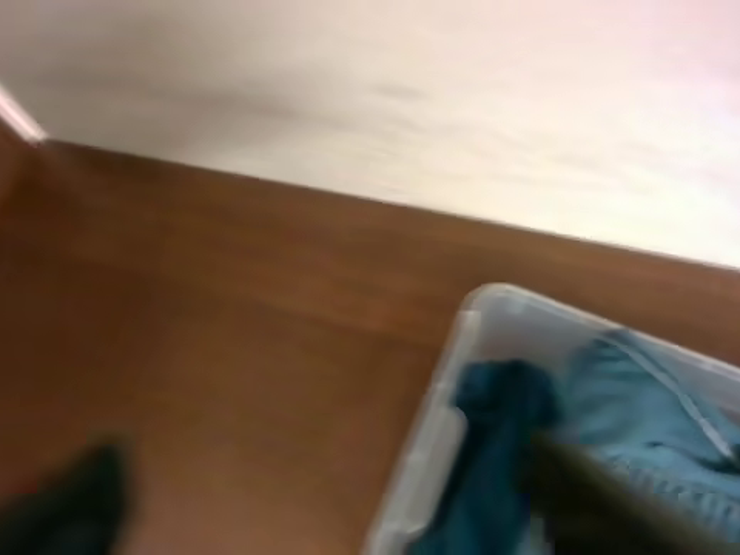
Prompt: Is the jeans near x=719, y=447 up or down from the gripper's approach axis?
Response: Down.

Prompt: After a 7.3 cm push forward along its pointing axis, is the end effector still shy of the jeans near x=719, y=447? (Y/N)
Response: Y.

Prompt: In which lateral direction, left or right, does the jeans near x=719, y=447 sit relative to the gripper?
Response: Right.

